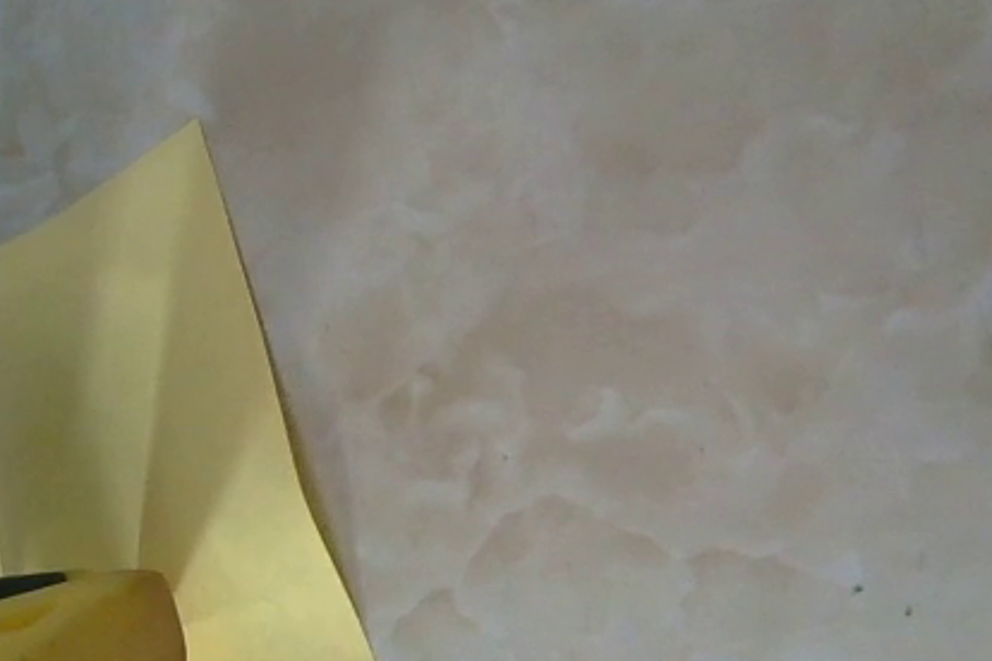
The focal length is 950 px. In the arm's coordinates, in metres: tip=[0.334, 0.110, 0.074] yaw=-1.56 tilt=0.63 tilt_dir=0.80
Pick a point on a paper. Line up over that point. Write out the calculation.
Paper: at (75, 415)
Going straight down, the gripper lands at: (827, 476)
Gap right in the image ≈ -0.190 m
Gap up in the image ≈ -0.005 m (as if seen from straight overhead; perspective puts the point's pixel above the landing spot)
Image right, in the arm's axes = (cos(yaw), sin(yaw)) = (cos(-1.56), sin(-1.56)) = (0.011, -1.000)
Image up, in the arm's axes = (-sin(yaw), cos(yaw)) = (1.000, 0.011)
Move = gap right · image right + gap up · image up = -0.190 · (0.011, -1.000) + (-0.005) · (1.000, 0.011) = (-0.007, 0.190) m
Goal = tip + move = (0.334, 0.110) + (-0.007, 0.190) = (0.327, 0.300) m
Distance to move = √((-0.007)² + 0.190²) = 0.190 m
Lined up before the move (within 0.02 m)? 0.190 ≥ 0.02, so no
